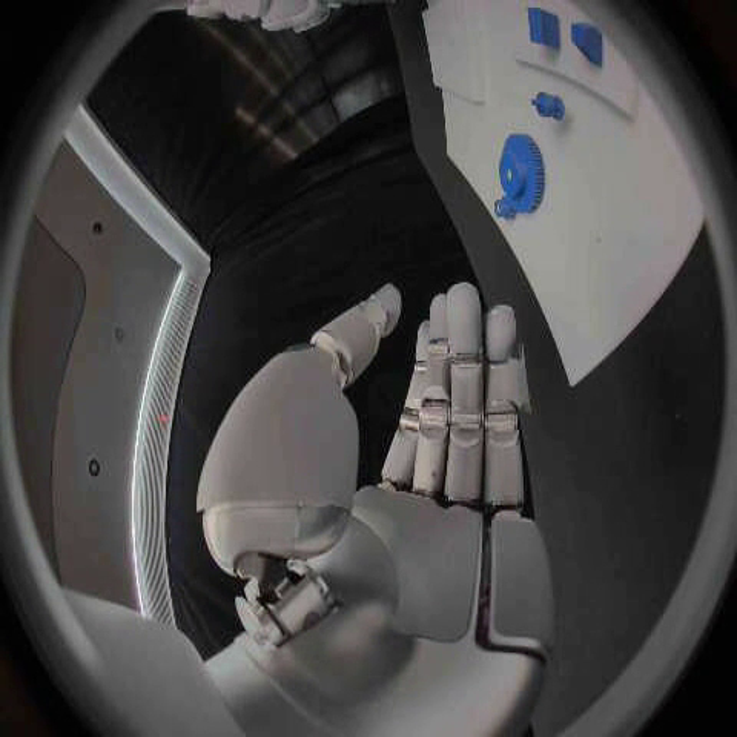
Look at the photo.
Estimate the real-world distance between the point at [297, 220] and the point at [208, 200]. Roughly is fine.
Answer:
71 centimetres
How far does the point at [208, 200] lie from the point of view of this shot? Roughly is fine.
Answer:
102 centimetres
Depth reading at the point at [519, 329]? Roughly is fine.
Answer:
23 centimetres
How far back from the lens is the point at [332, 137]? Roughly is fine.
Answer:
100 centimetres
